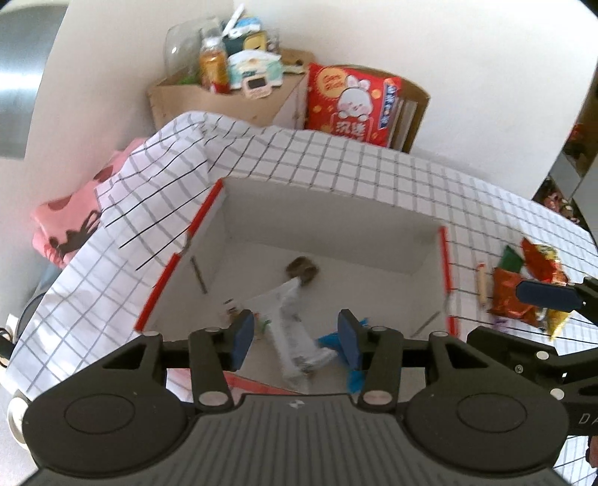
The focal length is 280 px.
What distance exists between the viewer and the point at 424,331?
277 mm

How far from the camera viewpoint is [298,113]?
0.865 metres

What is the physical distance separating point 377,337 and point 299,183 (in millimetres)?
412

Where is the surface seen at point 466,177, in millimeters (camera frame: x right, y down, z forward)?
(389, -163, 537)

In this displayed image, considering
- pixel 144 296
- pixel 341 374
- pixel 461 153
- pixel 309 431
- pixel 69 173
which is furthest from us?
pixel 461 153

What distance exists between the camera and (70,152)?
404mm

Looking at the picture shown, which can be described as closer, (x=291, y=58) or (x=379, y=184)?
(x=379, y=184)

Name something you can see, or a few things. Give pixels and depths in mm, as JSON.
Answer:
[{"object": "thin sausage stick", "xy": [481, 285], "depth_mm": 361}]

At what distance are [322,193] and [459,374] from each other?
269 mm

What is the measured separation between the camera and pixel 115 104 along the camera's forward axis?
0.479 meters

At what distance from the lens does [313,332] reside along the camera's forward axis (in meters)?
0.316

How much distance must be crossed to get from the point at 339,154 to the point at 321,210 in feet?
0.861

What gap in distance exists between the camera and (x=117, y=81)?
0.454 meters

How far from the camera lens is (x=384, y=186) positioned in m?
0.489

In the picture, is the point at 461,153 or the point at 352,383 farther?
the point at 461,153

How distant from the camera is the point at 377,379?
0.066m

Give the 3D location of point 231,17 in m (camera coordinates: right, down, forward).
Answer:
(-0.241, -0.866, 0.761)

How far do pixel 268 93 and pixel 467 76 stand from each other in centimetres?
81.4
